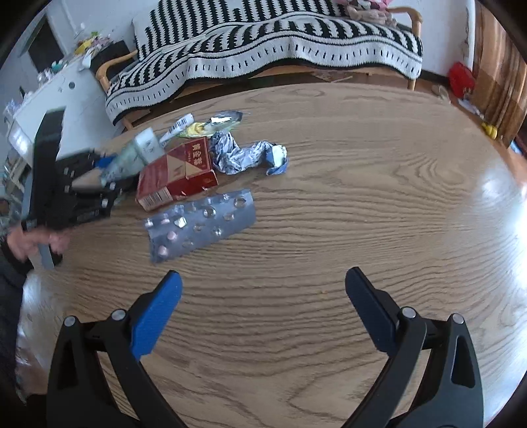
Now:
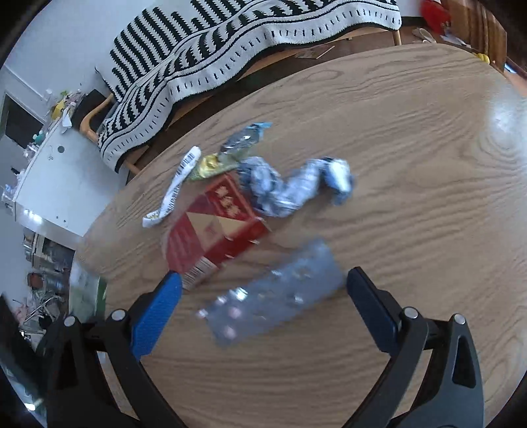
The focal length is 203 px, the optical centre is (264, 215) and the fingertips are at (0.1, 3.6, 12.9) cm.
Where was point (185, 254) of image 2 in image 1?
[155, 182]
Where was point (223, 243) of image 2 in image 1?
[183, 181]
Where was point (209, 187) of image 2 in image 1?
[189, 142]
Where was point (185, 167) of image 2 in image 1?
[176, 128]
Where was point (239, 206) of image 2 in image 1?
[203, 159]
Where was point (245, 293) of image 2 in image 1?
[185, 222]
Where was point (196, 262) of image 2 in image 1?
[159, 189]
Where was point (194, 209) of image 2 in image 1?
[172, 154]
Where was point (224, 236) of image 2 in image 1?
[185, 176]
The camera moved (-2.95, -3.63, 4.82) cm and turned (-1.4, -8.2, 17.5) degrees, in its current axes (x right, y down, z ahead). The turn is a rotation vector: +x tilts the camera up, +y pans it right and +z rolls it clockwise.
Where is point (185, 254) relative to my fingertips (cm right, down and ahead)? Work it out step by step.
In image 1: (155, 182)
Lens distortion: significant, but it mostly cancels in the depth
With the camera's turn undone = (155, 182) rotated by (1.4, 8.2, -17.5) degrees = (184, 207)
Parallax in y = 207 - 254 = -47 px
Pixels from centre = 207 - 215 = -8 px
Depth = (focal length * move down - pixels from centre * move ahead) / parallax = (203 * (-3.63) - (-8) * 4.82) / (-47) = (-736.89 - (-38.56)) / (-47) = -698.33 / (-47) = 14.9 cm
Right of the camera ~ -6.2 cm
Down from the camera ~ 3.0 cm
From the fingertips = (right, down, depth) - fingertips = (-6.2, 3.0, 14.9) - (0.1, 3.6, 12.9) = (-6.3, -0.6, 2.0) cm
If I closed now, would that point be between the fingertips? no
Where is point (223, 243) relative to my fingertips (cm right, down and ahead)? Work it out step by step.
In image 1: (183, 181)
Lens distortion: small
With the camera's turn undone = (183, 181) rotated by (1.4, 8.2, -17.5) degrees = (208, 198)
Parallax in y = 198 - 243 = -45 px
Pixels from centre = 198 - 215 = -17 px
Depth = (focal length * move down - pixels from centre * move ahead) / parallax = (203 * (-3.63) - (-17) * 4.82) / (-45) = (-736.89 - (-81.94)) / (-45) = -654.95 / (-45) = 14.6 cm
Right of the camera = (x - centre x) * depth / focal length = (223 - 264) * 14.6 / 203 = -2.9 cm
Down from the camera = (y - centre y) * depth / focal length = (243 - 215) * 14.6 / 203 = 2.0 cm
From the fingertips = (right, down, depth) - fingertips = (-2.9, 2.0, 14.6) - (0.1, 3.6, 12.9) = (-3.0, -1.6, 1.7) cm
If I closed now, would that point be between the fingertips? no
